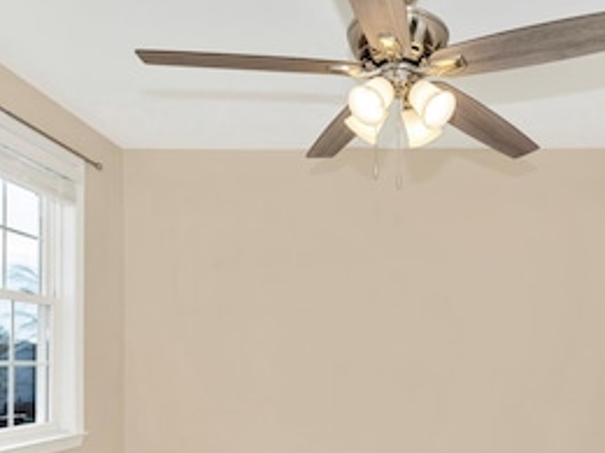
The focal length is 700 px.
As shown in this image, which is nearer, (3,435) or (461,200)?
(3,435)

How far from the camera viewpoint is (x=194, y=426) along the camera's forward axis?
4316 millimetres

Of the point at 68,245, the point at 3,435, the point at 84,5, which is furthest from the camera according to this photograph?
the point at 68,245

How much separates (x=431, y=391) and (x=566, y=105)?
1.80 meters

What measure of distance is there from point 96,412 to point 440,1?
289 centimetres

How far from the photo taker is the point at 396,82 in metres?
2.11

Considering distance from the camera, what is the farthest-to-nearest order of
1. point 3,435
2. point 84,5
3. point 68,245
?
point 68,245 > point 3,435 > point 84,5

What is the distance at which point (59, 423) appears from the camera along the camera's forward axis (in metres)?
3.90

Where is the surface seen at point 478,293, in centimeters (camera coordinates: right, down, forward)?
(107, 41, 416)

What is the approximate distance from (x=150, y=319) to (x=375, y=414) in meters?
1.50

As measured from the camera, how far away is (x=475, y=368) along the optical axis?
4.08m

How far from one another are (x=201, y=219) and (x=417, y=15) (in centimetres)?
269

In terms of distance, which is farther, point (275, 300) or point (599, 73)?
point (275, 300)

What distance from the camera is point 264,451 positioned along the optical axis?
421cm

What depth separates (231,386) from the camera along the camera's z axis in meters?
4.32

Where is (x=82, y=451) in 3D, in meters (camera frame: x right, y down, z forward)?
(-1.16, 1.23, 3.90)

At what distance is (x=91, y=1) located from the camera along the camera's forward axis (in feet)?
9.25

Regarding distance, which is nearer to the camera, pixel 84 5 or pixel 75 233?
pixel 84 5

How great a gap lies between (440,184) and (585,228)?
36.2 inches

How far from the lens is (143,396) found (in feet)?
14.4

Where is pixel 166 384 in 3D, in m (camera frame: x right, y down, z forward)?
(-0.81, 0.98, 4.39)

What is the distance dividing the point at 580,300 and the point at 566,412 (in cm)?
68

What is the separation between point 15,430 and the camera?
11.4ft
